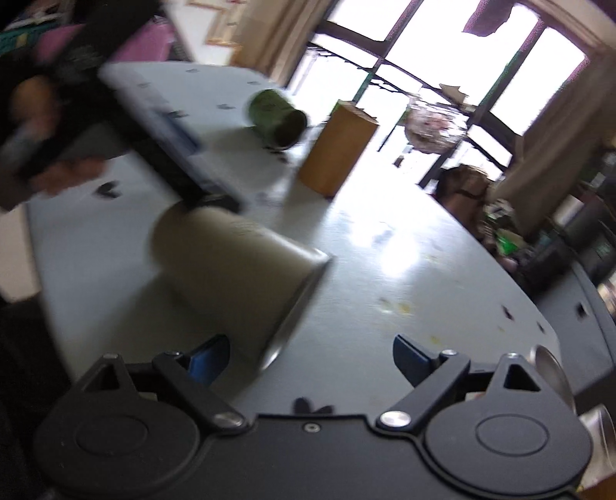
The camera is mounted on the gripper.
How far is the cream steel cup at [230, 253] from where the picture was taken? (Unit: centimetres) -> Maybe 14 centimetres.
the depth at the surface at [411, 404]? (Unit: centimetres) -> The depth is 6 centimetres.
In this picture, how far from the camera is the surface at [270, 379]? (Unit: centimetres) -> Estimated at 18 centimetres.
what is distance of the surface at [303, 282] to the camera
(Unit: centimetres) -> I'd say 13 centimetres.
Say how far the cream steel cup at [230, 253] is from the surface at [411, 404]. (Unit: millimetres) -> The distance is about 108 millimetres.
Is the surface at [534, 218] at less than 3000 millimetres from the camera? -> Yes.
